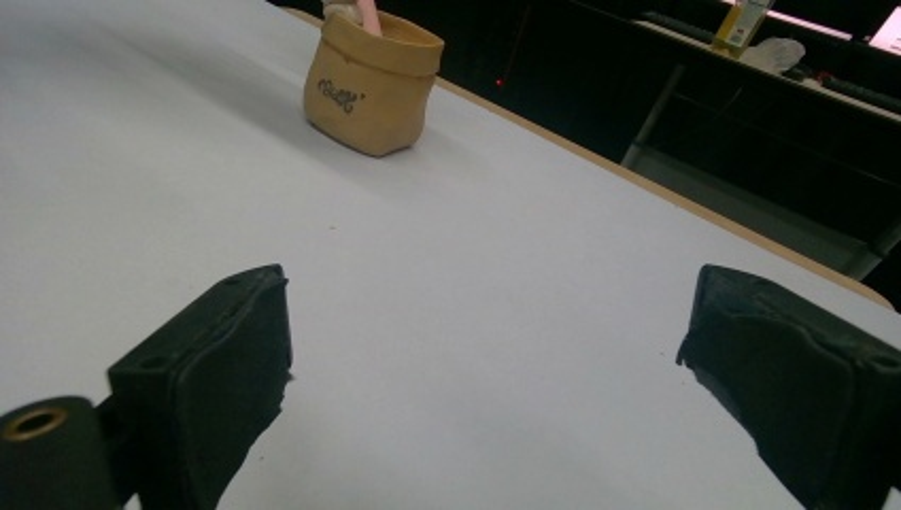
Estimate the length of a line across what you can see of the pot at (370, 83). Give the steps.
Real size ~ 7.7 cm
Edge pixels: (313, 63), (427, 98)
Size in pixels = sqrt((427 - 313)**2 + (98 - 63)**2) = 119 px
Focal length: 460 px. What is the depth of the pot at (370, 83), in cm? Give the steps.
Depth = focal length * real size / size in pixels = 460 * 7.7 / 119 = 29.8 cm
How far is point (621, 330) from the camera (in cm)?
23.4
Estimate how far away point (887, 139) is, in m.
0.86
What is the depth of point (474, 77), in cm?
185.0
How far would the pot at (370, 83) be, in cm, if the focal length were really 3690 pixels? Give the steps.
Depth = focal length * real size / size in pixels = 3690 * 7.7 / 119 = 238.8 cm
